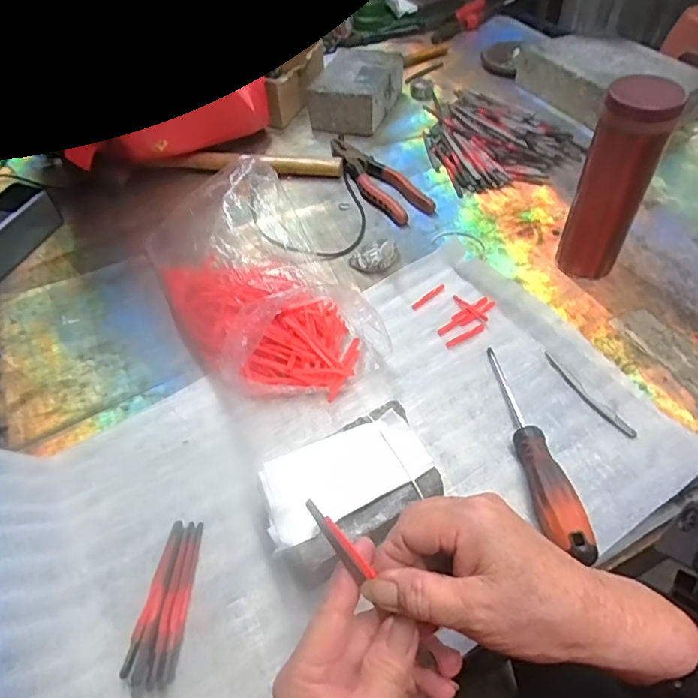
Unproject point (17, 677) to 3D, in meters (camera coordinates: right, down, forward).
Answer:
(-0.200, 0.199, 0.318)

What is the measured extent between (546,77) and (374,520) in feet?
2.473

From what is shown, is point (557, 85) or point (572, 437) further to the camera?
point (557, 85)

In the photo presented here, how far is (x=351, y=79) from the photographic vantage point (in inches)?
29.97

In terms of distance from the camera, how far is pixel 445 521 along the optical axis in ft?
0.810

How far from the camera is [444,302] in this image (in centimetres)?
54.3

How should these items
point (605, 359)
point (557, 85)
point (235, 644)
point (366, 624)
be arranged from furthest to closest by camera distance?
point (557, 85) > point (605, 359) > point (235, 644) > point (366, 624)

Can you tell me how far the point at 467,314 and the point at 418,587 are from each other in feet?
1.077

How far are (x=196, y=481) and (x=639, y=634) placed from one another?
32.4 centimetres

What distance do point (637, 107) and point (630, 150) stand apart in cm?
3.9

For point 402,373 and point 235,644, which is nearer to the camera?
point 235,644

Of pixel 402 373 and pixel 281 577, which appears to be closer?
pixel 281 577

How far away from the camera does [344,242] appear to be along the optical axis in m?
0.619

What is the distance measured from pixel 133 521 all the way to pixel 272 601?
0.422ft

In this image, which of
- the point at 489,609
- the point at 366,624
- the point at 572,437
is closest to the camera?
the point at 489,609

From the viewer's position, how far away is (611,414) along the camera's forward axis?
44.8 centimetres

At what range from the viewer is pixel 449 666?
10.28 inches

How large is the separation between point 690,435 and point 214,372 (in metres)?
0.409

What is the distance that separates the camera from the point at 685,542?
0.232m

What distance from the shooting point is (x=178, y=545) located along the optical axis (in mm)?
389

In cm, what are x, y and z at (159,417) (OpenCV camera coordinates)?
(-17.0, 6.2, 47.2)

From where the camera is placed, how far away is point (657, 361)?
48.4 cm

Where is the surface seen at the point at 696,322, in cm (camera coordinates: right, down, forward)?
(33.7, -2.6, 51.0)
